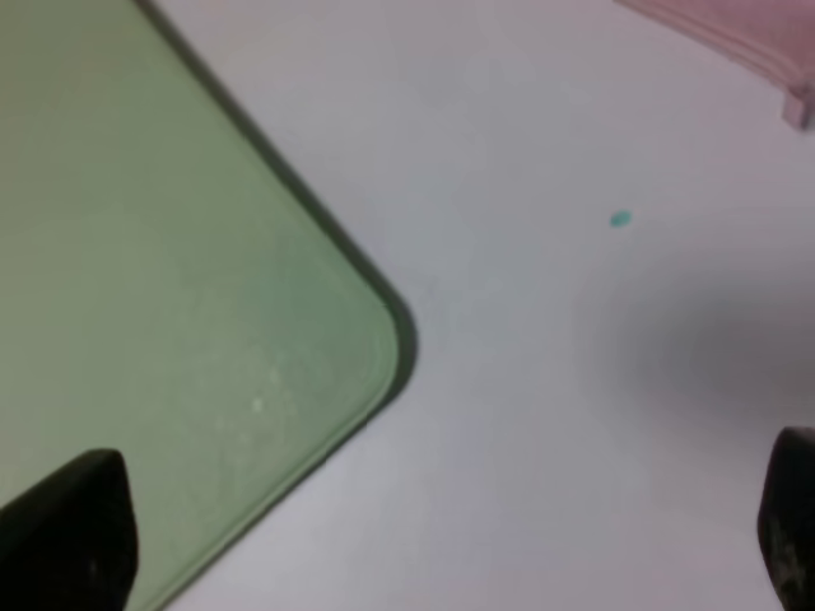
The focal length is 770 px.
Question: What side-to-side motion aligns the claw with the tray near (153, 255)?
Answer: I'd say 12 centimeters to the left.

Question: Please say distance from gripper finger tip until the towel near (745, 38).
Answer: About 26 centimeters straight-line.

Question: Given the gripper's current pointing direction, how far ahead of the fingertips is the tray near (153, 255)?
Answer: Looks like 24 centimeters.

